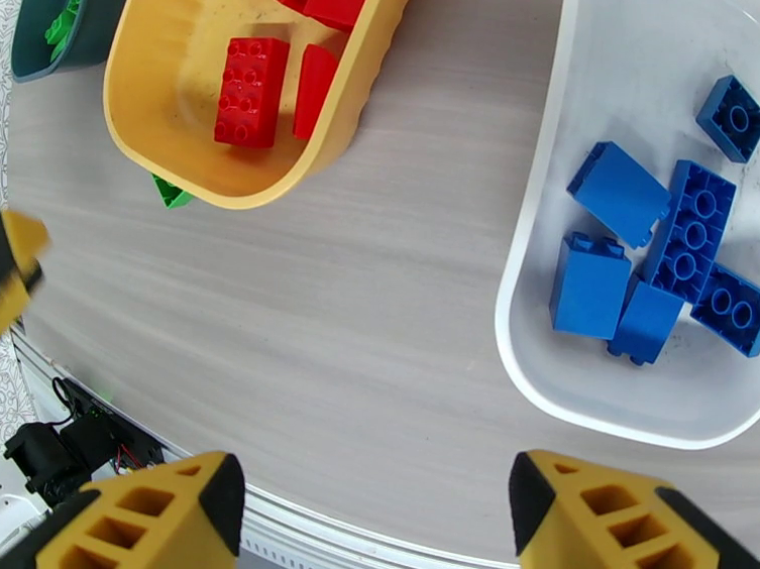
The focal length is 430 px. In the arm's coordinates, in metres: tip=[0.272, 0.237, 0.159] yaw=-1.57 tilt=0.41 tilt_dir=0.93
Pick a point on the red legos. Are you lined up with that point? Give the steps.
Red legos: pixel (250, 91)
Where the gripper would land: (478, 297)
Gap right in the picture ≈ -0.121 m
Gap up in the picture ≈ 0.113 m
Picture right, in the arm's axes = (cos(yaw), sin(yaw)) = (cos(-1.57), sin(-1.57)) = (0.001, -1.000)
Picture up, in the arm's axes = (-sin(yaw), cos(yaw)) = (1.000, 0.001)
Move = gap right * picture right + gap up * picture up = -0.121 * (0.001, -1.000) + 0.113 * (1.000, 0.001) = (0.113, 0.121) m
New position = tip + move = (0.272, 0.237) + (0.113, 0.121) = (0.385, 0.358) m
Length of the move = sqrt(0.113^2 + 0.121^2) = 0.166 m
Lined up (within 0.02 m)? 0.166 >= 0.02, so no
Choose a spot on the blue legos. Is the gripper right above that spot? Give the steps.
Blue legos: pixel (669, 248)
Where the gripper would land: (478, 297)
Gap right in the picture ≈ 0.098 m
Gap up in the picture ≈ 0.037 m
Picture right, in the arm's axes = (cos(yaw), sin(yaw)) = (cos(-1.57), sin(-1.57)) = (0.001, -1.000)
Picture up, in the arm's axes = (-sin(yaw), cos(yaw)) = (1.000, 0.001)
Move = gap right * picture right + gap up * picture up = 0.098 * (0.001, -1.000) + 0.037 * (1.000, 0.001) = (0.037, -0.098) m
New position = tip + move = (0.272, 0.237) + (0.037, -0.098) = (0.309, 0.139) m
Length of the move = sqrt(0.037^2 + (-0.098)^2) = 0.105 m
Lined up (within 0.02 m)? 0.105 >= 0.02, so no
